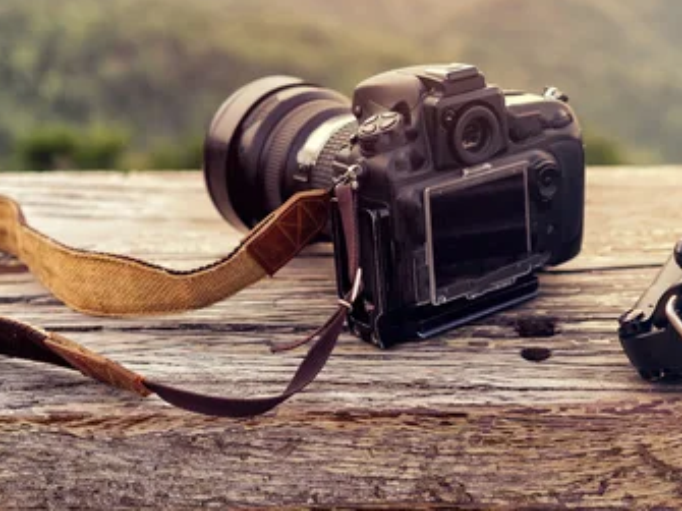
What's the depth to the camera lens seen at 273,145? approximately 84.4 centimeters
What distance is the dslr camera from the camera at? approximately 74.6 centimeters
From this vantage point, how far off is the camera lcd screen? approximately 77.0 centimeters
